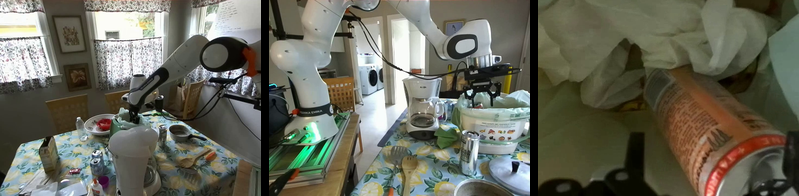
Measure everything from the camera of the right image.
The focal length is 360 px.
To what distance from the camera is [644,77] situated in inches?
13.01

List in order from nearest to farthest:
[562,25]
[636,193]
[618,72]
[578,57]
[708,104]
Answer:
[636,193] → [708,104] → [562,25] → [578,57] → [618,72]

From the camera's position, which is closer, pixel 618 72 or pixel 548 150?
pixel 548 150

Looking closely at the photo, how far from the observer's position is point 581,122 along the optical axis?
29.2 centimetres

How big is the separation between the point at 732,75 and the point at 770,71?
0.096 ft

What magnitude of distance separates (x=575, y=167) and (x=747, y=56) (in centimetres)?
14.8

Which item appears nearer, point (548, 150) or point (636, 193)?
point (636, 193)

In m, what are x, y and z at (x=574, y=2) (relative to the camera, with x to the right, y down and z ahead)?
(-0.062, -0.063, 0.238)

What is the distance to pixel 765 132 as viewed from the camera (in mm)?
175

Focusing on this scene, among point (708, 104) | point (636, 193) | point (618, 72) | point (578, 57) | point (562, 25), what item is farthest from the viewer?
point (618, 72)

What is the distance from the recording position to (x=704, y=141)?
18.4 cm

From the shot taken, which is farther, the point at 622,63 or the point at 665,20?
the point at 622,63

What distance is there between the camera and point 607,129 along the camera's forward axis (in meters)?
0.30

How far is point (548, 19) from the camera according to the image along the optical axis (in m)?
0.23

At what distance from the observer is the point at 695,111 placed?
205 mm

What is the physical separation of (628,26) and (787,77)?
0.12m

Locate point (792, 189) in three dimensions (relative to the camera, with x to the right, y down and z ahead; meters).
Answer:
(0.059, 0.044, 0.175)

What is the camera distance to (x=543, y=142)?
249 mm

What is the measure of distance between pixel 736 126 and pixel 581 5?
0.440ft

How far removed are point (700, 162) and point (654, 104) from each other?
0.265 ft

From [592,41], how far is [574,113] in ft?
0.21

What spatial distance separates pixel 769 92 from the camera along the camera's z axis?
286 millimetres

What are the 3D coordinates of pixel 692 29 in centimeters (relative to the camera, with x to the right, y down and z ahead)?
(1.8, -5.0, 26.9)
